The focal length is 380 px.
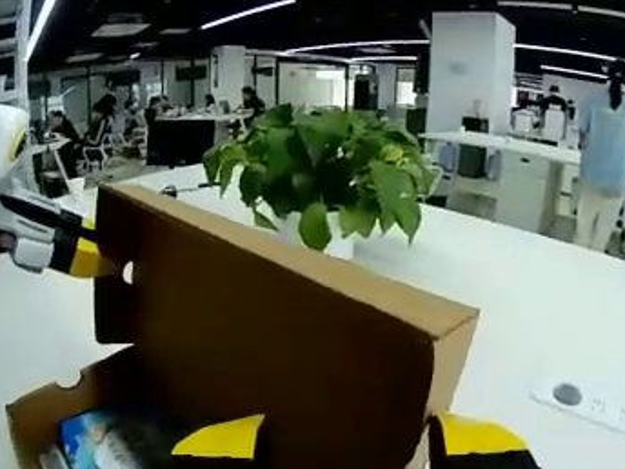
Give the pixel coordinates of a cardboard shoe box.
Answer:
(255, 313)

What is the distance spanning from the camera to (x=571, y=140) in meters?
4.20

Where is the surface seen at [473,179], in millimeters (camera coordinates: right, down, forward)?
(2028, -724, 4544)

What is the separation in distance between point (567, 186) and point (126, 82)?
666.5 centimetres

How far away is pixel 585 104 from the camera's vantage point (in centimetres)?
195.0

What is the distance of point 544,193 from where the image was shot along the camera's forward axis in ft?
8.59

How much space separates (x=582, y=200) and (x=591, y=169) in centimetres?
24.6

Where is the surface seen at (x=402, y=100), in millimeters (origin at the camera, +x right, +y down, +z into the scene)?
(1384, -2126, 5691)

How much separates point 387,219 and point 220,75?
20.170 ft

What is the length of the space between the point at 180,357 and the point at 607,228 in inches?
109.02

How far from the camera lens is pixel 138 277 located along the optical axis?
0.30 meters

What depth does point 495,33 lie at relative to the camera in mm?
4380

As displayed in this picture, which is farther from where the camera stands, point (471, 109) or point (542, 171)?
point (471, 109)

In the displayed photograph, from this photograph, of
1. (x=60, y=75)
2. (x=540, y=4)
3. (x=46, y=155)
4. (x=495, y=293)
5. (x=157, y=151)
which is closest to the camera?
(x=495, y=293)

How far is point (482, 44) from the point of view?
4537mm

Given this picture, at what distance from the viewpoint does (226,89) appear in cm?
602.6

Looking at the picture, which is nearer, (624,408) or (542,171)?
(624,408)

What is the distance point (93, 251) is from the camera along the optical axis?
27.4 cm
